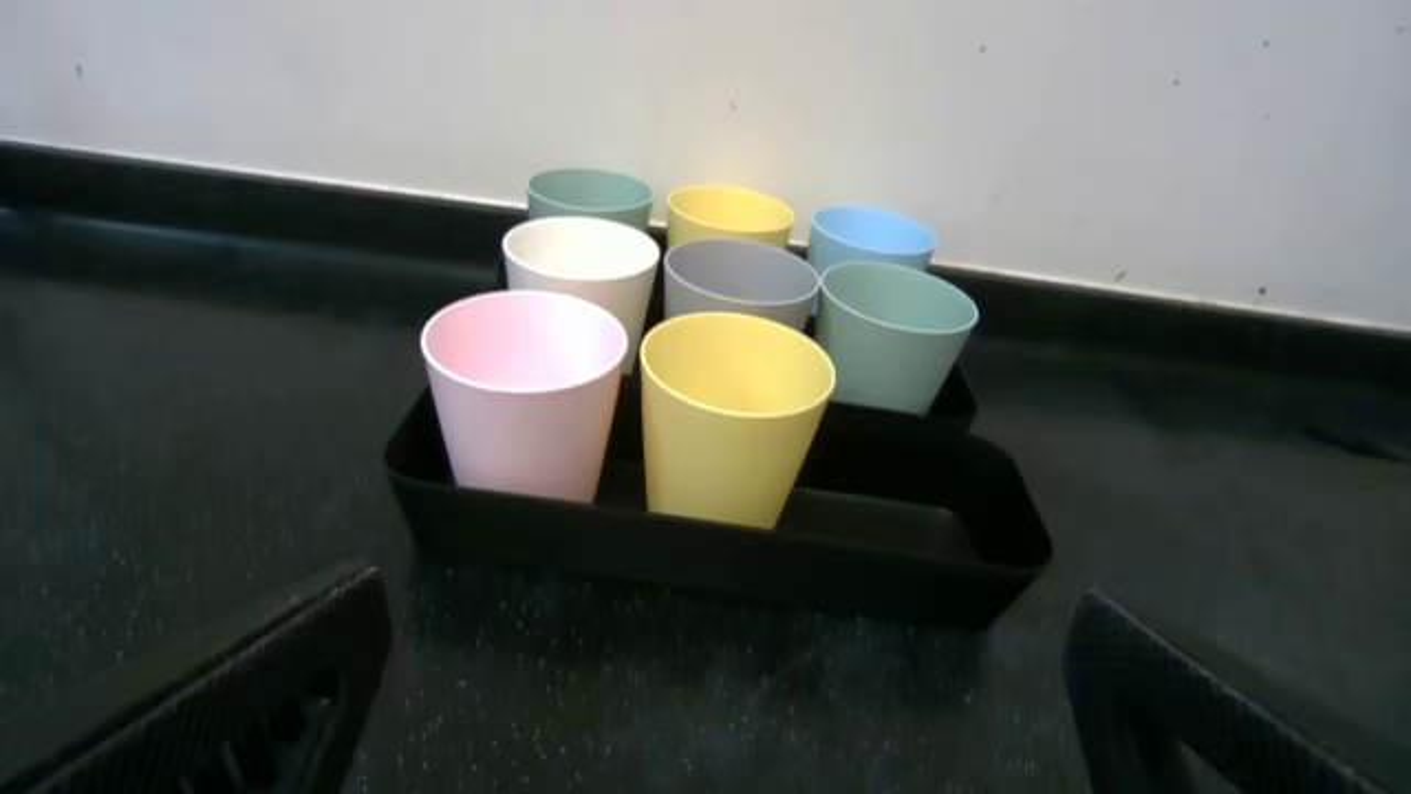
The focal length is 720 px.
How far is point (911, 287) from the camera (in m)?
0.39
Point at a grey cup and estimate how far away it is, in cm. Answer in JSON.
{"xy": [741, 276], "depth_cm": 38.7}
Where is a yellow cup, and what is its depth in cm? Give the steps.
Pixel: (737, 373)
Edges: (713, 518), (745, 316)
Size in pixels = √((745 − 713)² + (518 − 316)²) = 205 px
Real size ≈ 8.8 cm
Depth = focal length × real size ÷ size in pixels = 720 × 8.8 ÷ 205 = 30.9 cm
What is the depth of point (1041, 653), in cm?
28.8
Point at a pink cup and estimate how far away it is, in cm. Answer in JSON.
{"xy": [521, 349], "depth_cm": 30.9}
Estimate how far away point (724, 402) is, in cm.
32.1
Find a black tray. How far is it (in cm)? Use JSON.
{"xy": [905, 519], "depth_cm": 34.8}
